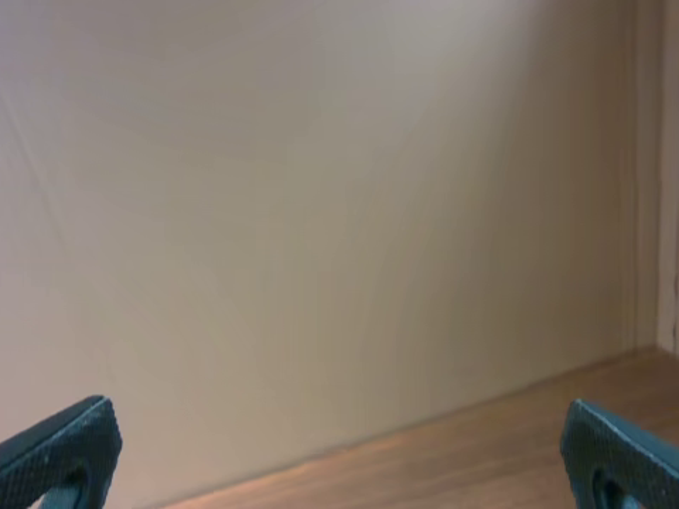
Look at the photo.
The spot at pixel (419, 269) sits 59.0 centimetres from the camera.
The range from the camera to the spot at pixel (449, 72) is 52.0 centimetres.
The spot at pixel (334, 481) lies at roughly 60.9 centimetres from the camera.
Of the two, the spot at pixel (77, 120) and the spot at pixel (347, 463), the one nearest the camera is the spot at pixel (77, 120).
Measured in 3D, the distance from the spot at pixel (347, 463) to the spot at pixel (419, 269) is 28.8 centimetres.
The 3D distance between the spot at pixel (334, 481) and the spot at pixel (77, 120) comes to 52.9 centimetres.
